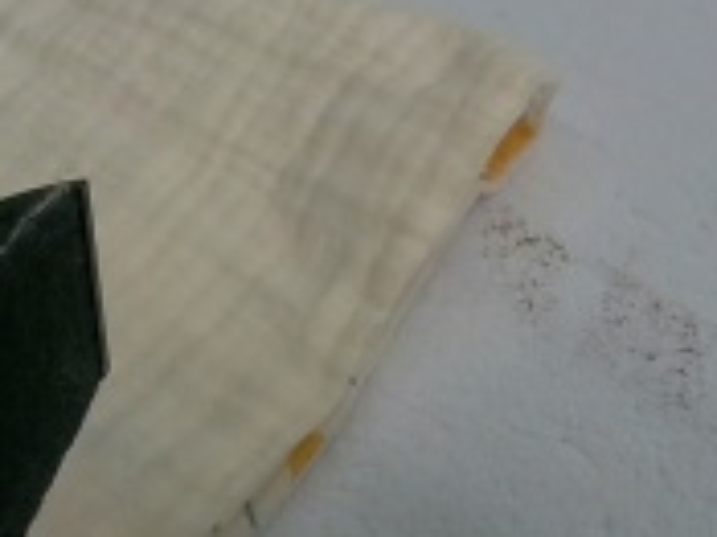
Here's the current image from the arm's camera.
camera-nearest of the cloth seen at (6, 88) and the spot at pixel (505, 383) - the spot at pixel (505, 383)
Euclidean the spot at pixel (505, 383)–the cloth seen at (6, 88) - 14 cm
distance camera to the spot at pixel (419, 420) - 16 cm
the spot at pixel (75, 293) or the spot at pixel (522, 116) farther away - the spot at pixel (522, 116)
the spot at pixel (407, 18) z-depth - 22 cm
